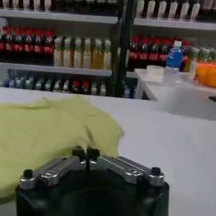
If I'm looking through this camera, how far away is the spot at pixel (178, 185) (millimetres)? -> It's about 372 mm away.
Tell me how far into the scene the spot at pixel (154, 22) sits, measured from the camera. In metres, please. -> 1.353 m, roughly.
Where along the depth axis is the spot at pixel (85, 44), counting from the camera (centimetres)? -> Looks like 138.0 cm.
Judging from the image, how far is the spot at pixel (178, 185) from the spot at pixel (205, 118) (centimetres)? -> It's about 36.8 cm.
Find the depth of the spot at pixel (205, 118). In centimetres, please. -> The spot at pixel (205, 118) sits about 67.4 cm away.
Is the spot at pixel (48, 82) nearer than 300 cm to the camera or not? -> yep
